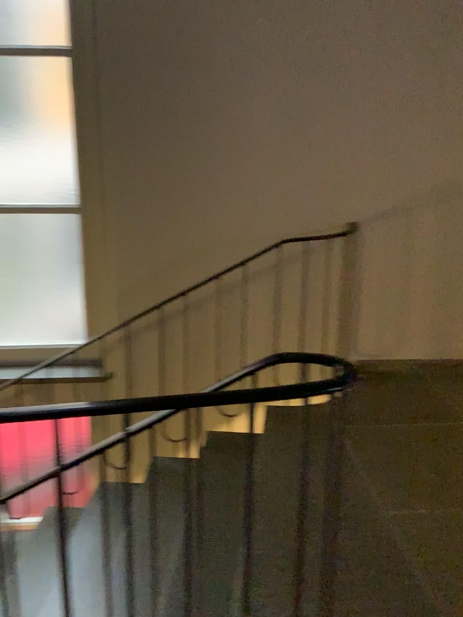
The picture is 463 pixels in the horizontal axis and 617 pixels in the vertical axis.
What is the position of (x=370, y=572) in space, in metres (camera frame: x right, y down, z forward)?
(0.47, 0.89, 2.29)

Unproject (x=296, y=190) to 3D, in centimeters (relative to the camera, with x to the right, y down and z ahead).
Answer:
(36, -66, 368)

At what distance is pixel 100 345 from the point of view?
3.90 metres

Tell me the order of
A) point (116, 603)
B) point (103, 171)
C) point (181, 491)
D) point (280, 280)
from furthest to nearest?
point (280, 280) → point (103, 171) → point (181, 491) → point (116, 603)

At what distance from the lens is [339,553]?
7.79 feet

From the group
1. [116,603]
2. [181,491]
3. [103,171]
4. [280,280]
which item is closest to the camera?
[116,603]

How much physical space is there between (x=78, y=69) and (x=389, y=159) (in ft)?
5.92

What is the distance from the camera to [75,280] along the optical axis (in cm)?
398

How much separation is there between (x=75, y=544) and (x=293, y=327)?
1662 mm

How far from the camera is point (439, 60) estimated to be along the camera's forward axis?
3533 millimetres

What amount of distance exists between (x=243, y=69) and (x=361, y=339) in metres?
1.70

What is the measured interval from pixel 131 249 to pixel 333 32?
63.2 inches

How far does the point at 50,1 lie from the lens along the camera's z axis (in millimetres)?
3509

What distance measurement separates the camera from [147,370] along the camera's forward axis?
3880mm

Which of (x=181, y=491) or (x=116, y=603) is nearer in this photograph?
(x=116, y=603)

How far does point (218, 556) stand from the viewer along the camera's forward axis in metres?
2.58

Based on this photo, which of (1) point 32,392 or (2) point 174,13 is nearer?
(2) point 174,13

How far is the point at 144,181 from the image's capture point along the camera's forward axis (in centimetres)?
360

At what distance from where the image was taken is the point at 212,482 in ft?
10.6

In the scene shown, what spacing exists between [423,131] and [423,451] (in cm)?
174

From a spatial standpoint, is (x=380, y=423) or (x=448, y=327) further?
(x=448, y=327)

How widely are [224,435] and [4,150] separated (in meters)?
2.03

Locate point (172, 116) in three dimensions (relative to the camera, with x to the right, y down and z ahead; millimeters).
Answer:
(-321, -1039, 3508)
